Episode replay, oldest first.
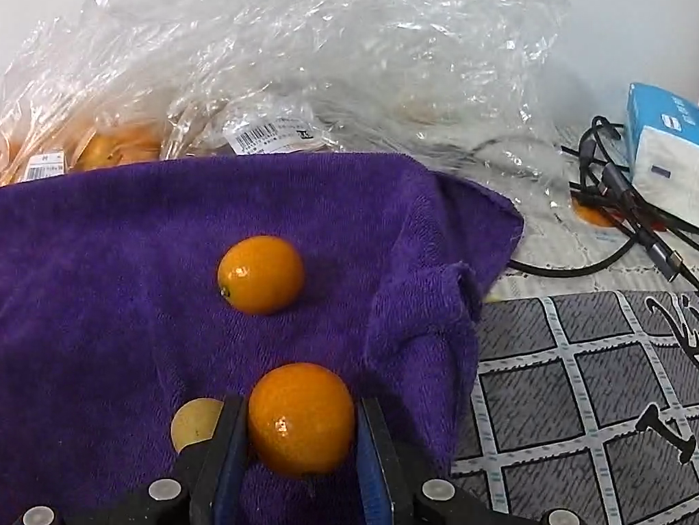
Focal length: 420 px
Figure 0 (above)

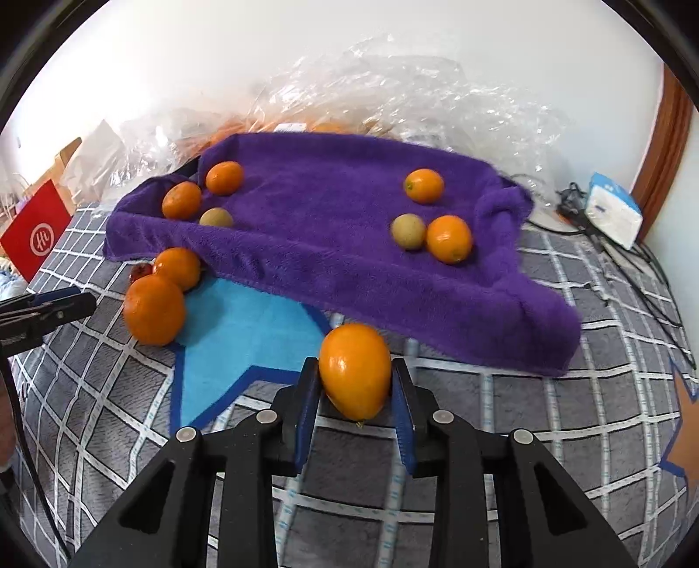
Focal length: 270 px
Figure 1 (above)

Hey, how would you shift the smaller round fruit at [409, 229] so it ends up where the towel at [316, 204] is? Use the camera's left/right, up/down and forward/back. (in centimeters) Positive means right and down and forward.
(-6.8, -3.5, 5.0)
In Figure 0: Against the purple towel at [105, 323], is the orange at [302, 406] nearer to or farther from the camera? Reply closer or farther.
closer
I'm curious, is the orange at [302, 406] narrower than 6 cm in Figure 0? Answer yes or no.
Yes.
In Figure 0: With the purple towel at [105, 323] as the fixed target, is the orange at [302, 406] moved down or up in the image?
up
